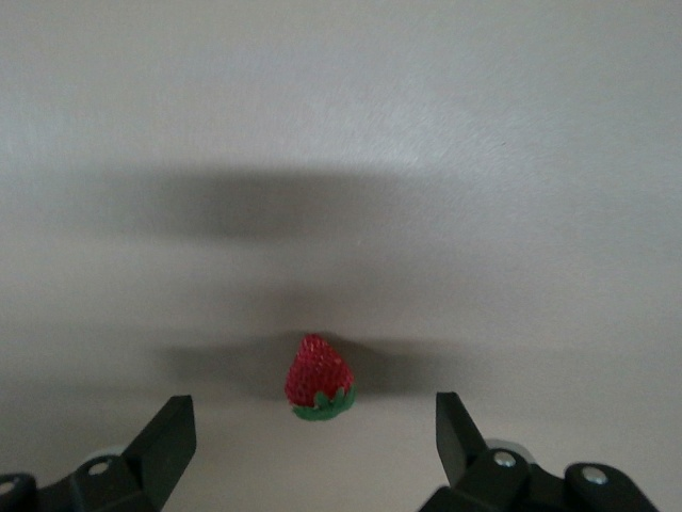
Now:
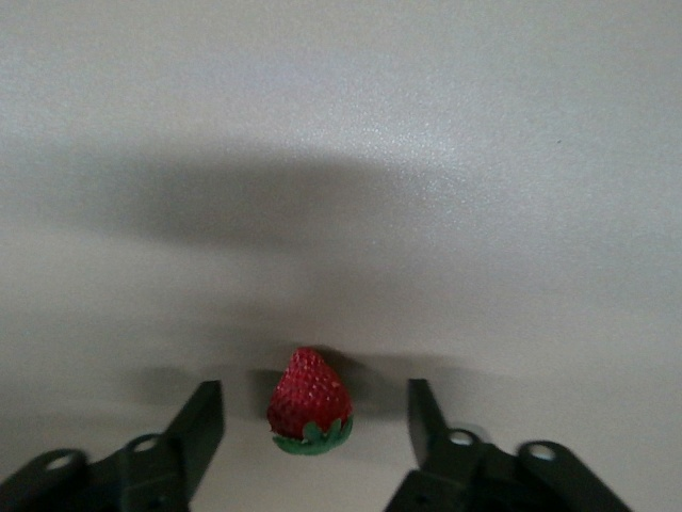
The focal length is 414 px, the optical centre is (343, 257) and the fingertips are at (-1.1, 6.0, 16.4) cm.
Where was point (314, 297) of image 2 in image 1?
[315, 287]
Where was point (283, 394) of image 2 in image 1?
[296, 372]
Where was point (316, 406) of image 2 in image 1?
[323, 380]
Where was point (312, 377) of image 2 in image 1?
[318, 356]
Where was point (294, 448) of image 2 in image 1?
[309, 414]
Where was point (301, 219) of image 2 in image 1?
[299, 223]
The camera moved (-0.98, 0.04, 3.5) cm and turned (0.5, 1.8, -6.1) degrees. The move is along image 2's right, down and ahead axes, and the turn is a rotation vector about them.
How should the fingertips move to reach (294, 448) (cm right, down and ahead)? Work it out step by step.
In image 1: (309, 414)
Lens distortion: small
Corrected for the turn = (309, 414) rotated by (-0.5, -1.8, 6.1) degrees = (279, 413)
Parallax in y = 413 - 448 = -35 px
Pixels from centre = 413 - 257 = 156 px
Depth = (focal length * move down - pixels from centre * move ahead) / parallax = (414 * 0.04 - 156 * 3.5) / (-35) = (16.56 - 546) / (-35) = -529.44 / (-35) = 15.1 cm
Right of the camera = (x - centre x) * depth / focal length = (294 - 343) * 15.1 / 414 = -1.8 cm
Down from the camera = (y - centre y) * depth / focal length = (448 - 257) * 15.1 / 414 = 7.0 cm
From the fingertips = (right, down, depth) - fingertips = (-1.8, 7.0, 15.1) - (-1.1, 6.0, 16.4) = (-0.7, 1.0, -1.3) cm
If I closed now, would that point be between the fingertips? yes
